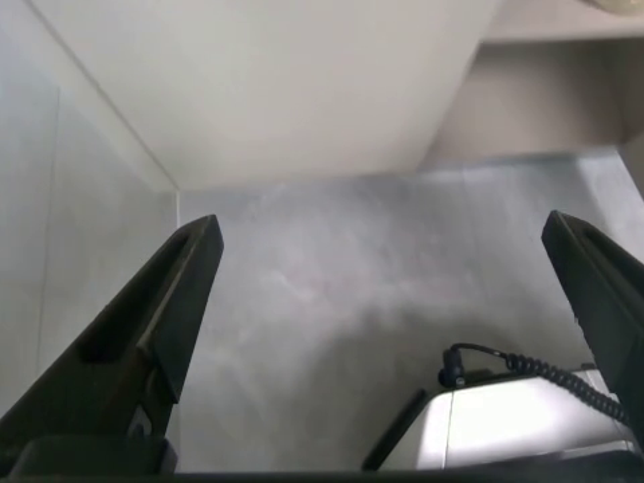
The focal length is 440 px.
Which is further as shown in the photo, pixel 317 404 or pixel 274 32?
pixel 317 404

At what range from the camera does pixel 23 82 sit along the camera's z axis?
39.4cm

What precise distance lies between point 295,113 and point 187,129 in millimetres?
134

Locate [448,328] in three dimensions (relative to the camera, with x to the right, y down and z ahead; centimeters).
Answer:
(22.8, 15.5, 77.1)

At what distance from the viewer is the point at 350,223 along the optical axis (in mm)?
816

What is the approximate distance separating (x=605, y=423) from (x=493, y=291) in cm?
31.4

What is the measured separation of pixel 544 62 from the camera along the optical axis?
29.59 inches

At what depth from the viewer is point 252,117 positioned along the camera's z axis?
53.8cm

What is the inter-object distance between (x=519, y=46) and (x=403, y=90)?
392 mm

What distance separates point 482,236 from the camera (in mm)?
813

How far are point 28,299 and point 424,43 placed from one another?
434 mm

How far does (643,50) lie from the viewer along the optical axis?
0.66 m

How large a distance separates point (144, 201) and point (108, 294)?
0.585ft

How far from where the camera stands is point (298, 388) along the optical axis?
2.450ft

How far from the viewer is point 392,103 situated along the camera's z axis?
54.2cm

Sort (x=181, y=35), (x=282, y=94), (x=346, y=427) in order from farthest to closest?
(x=346, y=427), (x=282, y=94), (x=181, y=35)

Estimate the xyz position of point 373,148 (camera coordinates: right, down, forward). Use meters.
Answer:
(0.078, -0.138, 0.647)

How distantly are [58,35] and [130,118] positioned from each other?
13.4 centimetres

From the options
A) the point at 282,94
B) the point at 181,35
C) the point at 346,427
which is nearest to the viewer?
the point at 181,35

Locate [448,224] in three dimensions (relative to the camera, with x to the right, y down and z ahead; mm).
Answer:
(241, -32, 818)

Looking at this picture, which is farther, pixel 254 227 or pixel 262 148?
pixel 254 227

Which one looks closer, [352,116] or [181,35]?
[181,35]

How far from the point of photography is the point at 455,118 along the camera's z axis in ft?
2.37
